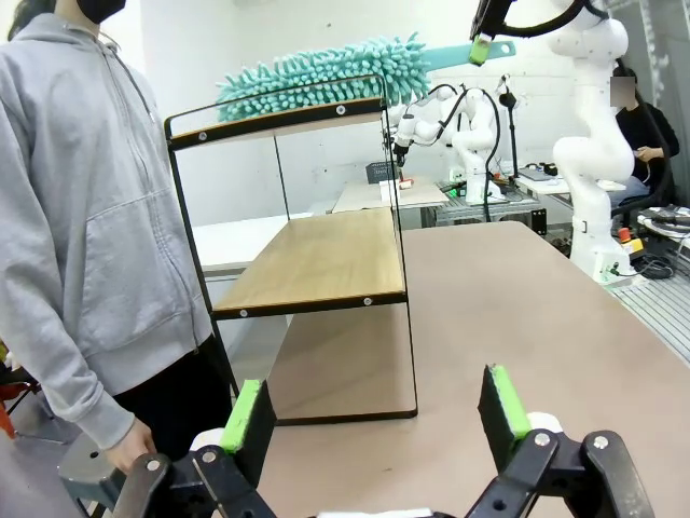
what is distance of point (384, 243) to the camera 522 mm
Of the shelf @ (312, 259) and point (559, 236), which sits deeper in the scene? point (559, 236)
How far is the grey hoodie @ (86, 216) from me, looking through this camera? 457 mm
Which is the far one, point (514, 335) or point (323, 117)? point (514, 335)
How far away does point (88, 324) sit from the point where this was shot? 455 mm
